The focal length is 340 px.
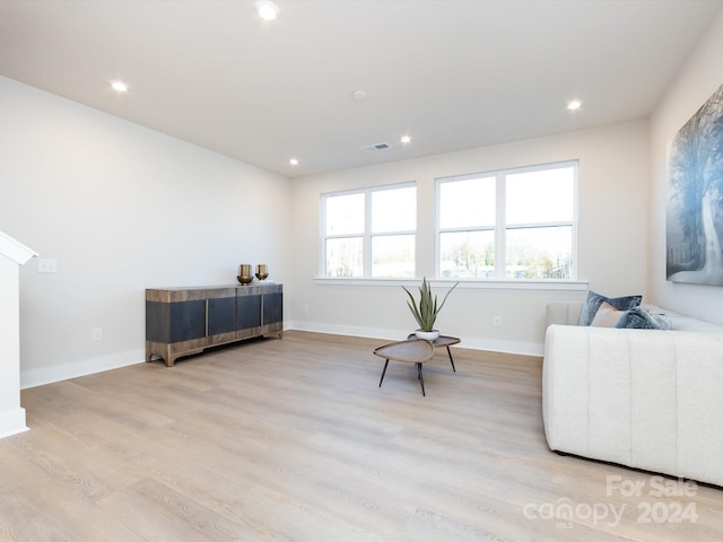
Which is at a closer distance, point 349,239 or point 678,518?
point 678,518

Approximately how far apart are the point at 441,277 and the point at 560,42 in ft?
9.26

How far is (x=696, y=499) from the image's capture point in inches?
57.7

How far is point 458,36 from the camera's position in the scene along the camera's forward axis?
89.0 inches

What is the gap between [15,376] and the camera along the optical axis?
2096mm

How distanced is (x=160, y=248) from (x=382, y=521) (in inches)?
145

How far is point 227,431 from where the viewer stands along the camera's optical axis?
208 centimetres

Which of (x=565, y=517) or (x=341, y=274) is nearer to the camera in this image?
(x=565, y=517)

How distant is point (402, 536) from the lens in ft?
4.11

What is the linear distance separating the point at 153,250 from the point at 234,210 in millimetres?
1250

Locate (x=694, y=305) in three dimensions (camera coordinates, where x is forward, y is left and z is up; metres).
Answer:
(2.36, -2.29, -0.24)

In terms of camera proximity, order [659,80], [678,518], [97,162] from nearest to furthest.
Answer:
1. [678,518]
2. [659,80]
3. [97,162]

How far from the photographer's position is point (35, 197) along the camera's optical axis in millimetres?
2934

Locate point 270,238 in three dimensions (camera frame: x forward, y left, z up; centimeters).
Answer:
(536, 142, 50)

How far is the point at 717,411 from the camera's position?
1.51 meters

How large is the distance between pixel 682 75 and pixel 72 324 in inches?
217

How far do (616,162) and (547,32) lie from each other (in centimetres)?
211

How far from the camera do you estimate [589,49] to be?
2377mm

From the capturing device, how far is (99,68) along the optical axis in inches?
103

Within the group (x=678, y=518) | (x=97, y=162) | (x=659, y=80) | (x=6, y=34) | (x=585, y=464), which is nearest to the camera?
(x=678, y=518)

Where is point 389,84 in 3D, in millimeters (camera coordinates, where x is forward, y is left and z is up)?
(2834, -229, 1546)

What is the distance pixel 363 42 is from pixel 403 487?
8.70ft
